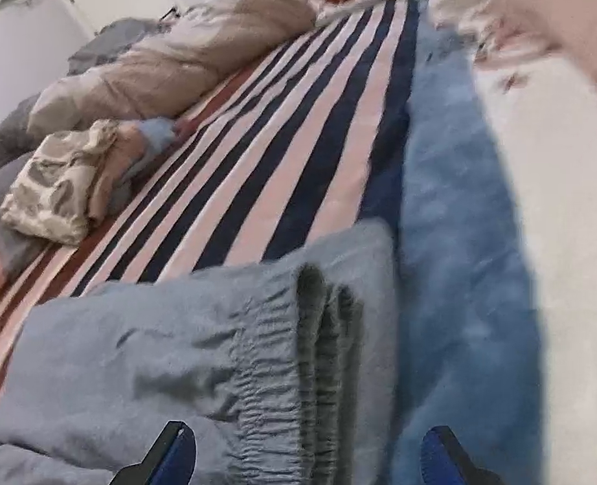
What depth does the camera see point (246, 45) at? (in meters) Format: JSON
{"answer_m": 0.984}
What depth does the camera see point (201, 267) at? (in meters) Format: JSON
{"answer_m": 0.293}
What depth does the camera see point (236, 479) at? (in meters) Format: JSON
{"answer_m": 0.118}
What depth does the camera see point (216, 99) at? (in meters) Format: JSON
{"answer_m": 0.869}
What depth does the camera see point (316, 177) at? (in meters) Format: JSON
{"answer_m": 0.322}
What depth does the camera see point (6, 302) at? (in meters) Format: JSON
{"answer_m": 0.550}
